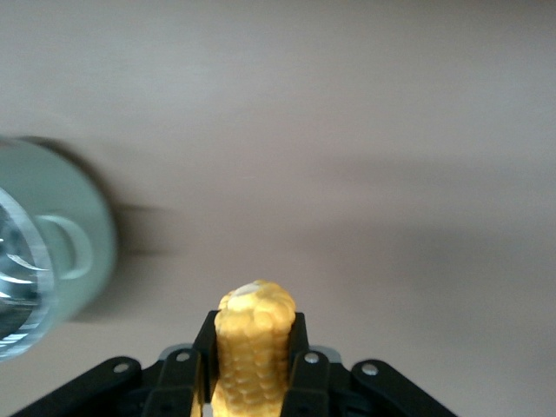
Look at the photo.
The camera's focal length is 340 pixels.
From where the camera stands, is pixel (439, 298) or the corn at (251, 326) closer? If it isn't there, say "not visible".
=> That would be the corn at (251, 326).
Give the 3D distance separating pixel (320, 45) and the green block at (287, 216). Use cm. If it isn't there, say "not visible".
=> not visible
